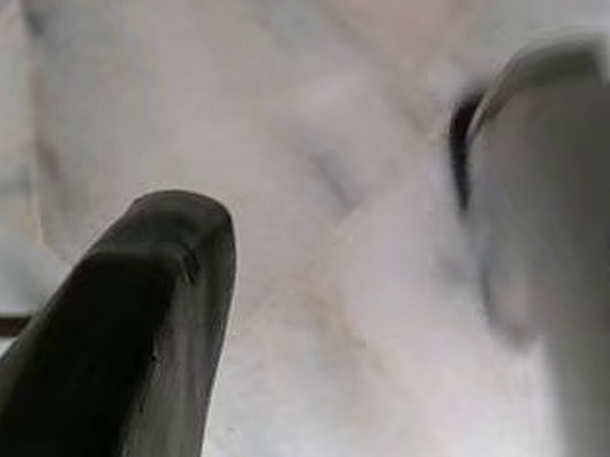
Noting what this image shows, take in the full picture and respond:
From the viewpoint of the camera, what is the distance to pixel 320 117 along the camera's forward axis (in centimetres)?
60.8

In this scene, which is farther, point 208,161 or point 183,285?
point 208,161

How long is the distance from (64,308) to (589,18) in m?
0.567

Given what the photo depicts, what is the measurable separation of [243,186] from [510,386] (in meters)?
0.262

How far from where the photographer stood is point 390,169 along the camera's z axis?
1.983ft

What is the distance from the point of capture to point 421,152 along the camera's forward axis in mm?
598

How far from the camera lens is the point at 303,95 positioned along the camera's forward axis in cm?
60.8

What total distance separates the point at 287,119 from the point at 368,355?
0.198 meters

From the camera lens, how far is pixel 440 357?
0.622 m

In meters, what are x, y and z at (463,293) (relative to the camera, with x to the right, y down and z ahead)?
(0.125, 0.051, 0.610)

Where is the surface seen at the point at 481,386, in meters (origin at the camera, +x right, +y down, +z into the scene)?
(0.140, 0.125, 0.621)

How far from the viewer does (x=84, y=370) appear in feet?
0.209

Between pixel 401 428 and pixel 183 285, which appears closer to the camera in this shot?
pixel 183 285

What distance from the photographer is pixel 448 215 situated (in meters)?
0.602

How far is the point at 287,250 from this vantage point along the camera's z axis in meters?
0.630

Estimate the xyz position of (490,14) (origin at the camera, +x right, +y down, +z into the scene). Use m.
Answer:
(0.140, -0.160, 0.573)

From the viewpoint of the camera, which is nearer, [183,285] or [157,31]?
[183,285]

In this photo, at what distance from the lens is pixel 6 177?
667mm

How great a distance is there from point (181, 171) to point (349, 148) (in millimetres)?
136

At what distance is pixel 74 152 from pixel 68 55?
77 millimetres

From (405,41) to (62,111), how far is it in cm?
28.1
